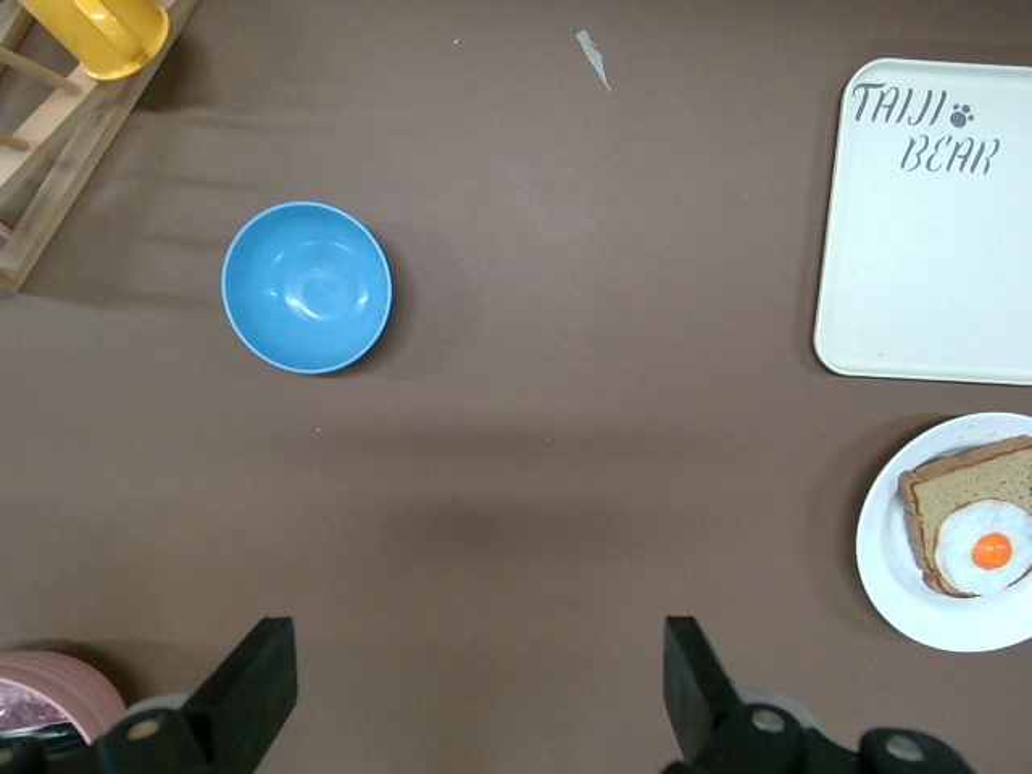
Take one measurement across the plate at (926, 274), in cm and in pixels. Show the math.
Real span: about 26.7 cm
Opposite edges: (923, 62), (923, 378)
Span in the image = 378 - 62 = 316 px
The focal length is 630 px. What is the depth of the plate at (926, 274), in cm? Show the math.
Depth = focal length * real span / span in the image = 630 * 26.7 / 316 = 53.2 cm
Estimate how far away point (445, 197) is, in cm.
53.2
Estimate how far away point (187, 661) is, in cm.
59.0
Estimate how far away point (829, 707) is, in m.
0.604
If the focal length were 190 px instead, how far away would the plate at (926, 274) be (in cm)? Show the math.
Depth = focal length * real span / span in the image = 190 * 26.7 / 316 = 16.1 cm
